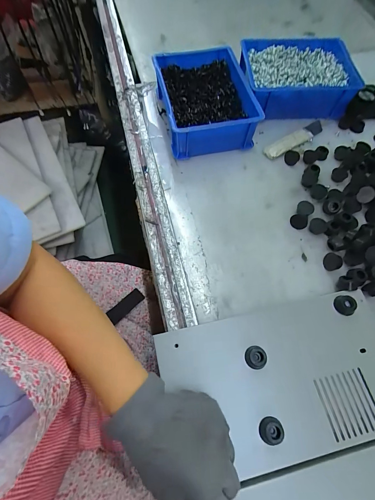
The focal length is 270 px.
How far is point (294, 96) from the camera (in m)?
0.471
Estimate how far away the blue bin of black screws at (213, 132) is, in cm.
46.8
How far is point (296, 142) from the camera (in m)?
0.471
